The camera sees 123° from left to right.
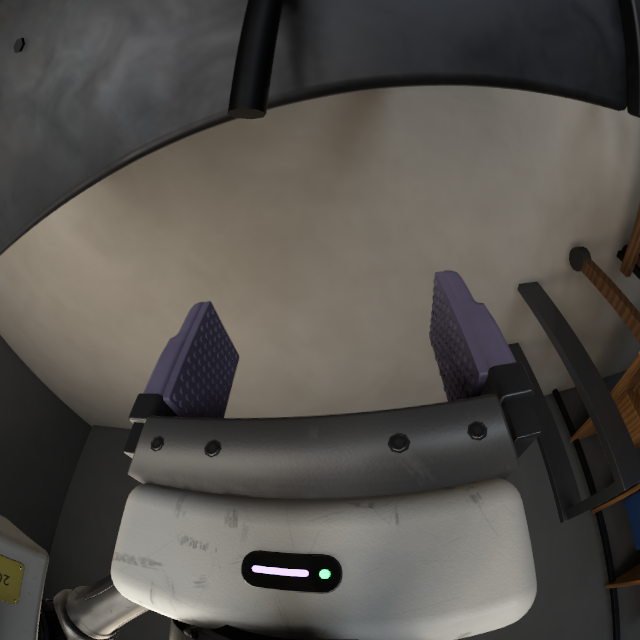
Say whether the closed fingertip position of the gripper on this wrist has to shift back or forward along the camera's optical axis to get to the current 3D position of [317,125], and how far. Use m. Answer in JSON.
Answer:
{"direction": "forward", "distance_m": 0.719}

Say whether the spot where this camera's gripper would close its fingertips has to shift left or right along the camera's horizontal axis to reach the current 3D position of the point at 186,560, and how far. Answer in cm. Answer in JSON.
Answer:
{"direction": "left", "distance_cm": 3.0}

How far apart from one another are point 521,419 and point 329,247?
1156 mm

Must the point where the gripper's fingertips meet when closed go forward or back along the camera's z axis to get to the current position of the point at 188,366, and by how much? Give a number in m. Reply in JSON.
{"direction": "back", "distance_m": 0.029}

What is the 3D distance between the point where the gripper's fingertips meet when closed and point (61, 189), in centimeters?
28.1

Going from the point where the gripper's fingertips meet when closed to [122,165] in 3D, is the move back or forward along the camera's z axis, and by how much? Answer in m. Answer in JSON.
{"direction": "forward", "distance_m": 0.055}

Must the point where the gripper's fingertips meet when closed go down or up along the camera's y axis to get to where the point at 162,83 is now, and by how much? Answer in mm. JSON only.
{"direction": "up", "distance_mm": 166}

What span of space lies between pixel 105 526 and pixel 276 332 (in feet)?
8.20

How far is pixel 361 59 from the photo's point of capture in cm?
13.8

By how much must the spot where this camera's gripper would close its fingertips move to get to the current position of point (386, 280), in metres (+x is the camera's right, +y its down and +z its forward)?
(0.287, -0.171, 1.139)

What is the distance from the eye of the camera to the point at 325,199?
3.399ft

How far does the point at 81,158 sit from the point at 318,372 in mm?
1617

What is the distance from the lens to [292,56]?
0.452ft

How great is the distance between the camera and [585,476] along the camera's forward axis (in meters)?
1.31

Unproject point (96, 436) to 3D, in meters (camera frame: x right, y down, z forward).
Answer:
(-2.529, 1.318, 2.537)

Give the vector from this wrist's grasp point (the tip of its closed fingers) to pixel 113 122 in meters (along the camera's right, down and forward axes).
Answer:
(-0.163, -0.153, 0.025)

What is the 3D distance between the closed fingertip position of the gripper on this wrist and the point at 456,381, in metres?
0.06

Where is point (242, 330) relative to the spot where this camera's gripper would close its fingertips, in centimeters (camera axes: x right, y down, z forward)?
(-40.1, 5.4, 137.2)

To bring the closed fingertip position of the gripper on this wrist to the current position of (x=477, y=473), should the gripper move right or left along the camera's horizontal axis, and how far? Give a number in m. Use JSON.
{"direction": "right", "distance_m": 0.029}

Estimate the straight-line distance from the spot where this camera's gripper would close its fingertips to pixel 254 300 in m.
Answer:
1.28
